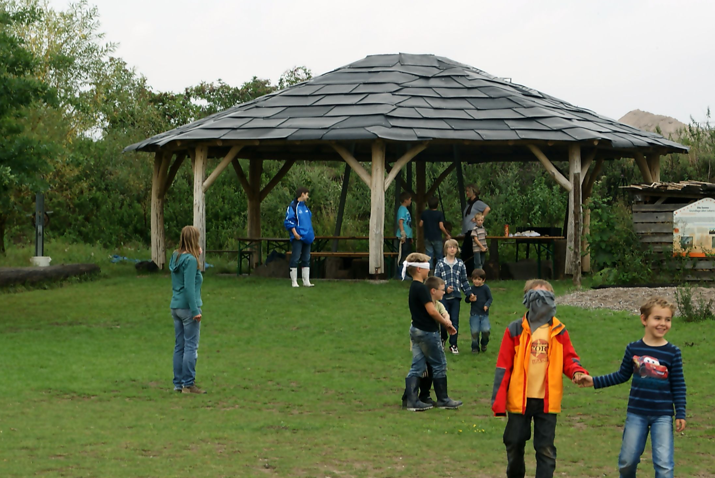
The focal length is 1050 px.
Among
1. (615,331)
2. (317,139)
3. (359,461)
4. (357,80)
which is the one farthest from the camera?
(357,80)

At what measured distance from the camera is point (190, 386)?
446 inches

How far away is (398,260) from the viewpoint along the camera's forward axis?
22414mm

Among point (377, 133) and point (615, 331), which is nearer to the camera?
point (615, 331)

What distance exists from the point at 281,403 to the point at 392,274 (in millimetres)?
12617

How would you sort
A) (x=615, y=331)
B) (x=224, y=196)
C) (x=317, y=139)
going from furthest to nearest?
(x=224, y=196), (x=317, y=139), (x=615, y=331)

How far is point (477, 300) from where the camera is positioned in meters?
13.4

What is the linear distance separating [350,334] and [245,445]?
7023 millimetres

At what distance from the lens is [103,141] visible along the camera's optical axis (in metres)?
34.5

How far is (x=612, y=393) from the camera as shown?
11.3 m

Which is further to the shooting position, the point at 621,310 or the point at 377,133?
the point at 377,133

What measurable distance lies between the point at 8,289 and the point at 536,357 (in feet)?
56.1

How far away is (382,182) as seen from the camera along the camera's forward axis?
21284mm

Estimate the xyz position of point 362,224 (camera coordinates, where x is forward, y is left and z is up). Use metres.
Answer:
(29.75, -0.13, 0.41)

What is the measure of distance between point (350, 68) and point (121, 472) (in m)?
19.0

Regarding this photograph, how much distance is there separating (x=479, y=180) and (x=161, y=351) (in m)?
19.3

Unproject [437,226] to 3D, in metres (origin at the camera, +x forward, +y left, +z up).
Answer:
(19.76, -1.50, 0.24)

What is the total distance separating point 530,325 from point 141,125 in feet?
113

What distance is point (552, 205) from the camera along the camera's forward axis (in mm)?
29090

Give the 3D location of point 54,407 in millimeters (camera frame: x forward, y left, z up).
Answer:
(10309, 2999, -1673)

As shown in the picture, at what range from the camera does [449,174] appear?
31315mm

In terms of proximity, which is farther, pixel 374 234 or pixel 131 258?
pixel 131 258

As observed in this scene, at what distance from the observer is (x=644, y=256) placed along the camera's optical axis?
66.9 ft
